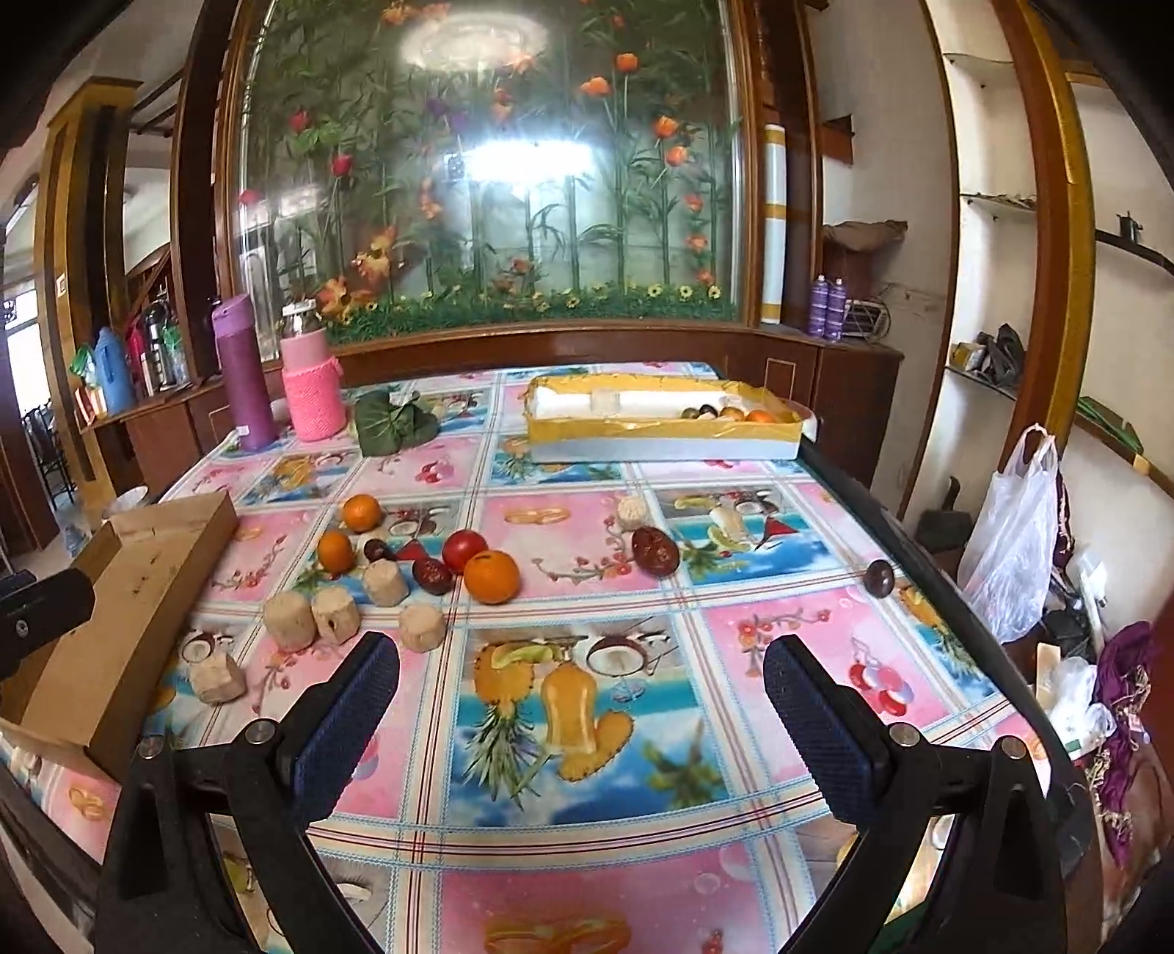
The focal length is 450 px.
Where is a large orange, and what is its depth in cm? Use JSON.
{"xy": [491, 574], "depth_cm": 26.9}
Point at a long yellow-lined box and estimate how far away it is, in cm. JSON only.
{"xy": [601, 435], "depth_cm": 42.4}
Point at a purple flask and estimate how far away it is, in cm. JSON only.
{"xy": [234, 329], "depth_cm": 43.8}
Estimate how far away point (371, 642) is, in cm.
10.0
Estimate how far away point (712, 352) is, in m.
1.393
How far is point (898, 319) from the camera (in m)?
1.268
